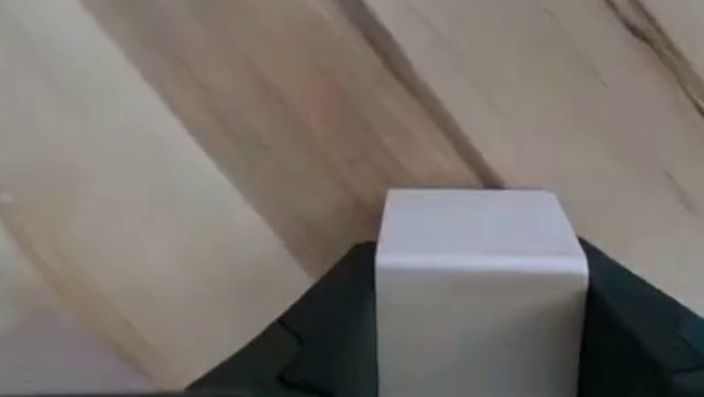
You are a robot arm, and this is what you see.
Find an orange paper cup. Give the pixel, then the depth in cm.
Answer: I can't spot any orange paper cup.
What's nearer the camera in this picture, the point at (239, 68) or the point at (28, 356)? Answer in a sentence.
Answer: Of the point at (239, 68) and the point at (28, 356), the lower depth value goes to the point at (239, 68).
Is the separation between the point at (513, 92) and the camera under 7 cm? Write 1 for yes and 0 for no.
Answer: 0
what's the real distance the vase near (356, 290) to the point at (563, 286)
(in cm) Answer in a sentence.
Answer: There isn't a vase in this view.
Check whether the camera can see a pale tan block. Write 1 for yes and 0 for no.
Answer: 1
